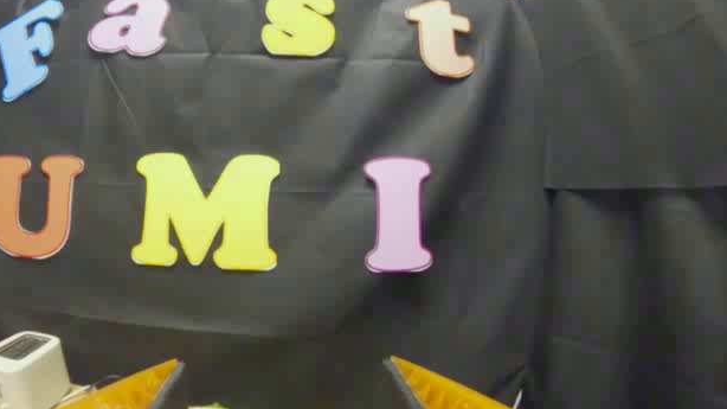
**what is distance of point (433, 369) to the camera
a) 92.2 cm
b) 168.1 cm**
a)

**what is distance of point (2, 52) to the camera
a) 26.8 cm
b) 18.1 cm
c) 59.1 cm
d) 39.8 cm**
c)

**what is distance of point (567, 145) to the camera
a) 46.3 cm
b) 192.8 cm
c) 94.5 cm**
c)

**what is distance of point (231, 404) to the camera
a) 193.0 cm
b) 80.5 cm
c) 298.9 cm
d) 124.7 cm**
b)

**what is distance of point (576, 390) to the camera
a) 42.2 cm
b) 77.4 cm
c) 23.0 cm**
b)

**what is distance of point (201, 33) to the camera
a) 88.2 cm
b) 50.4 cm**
a)

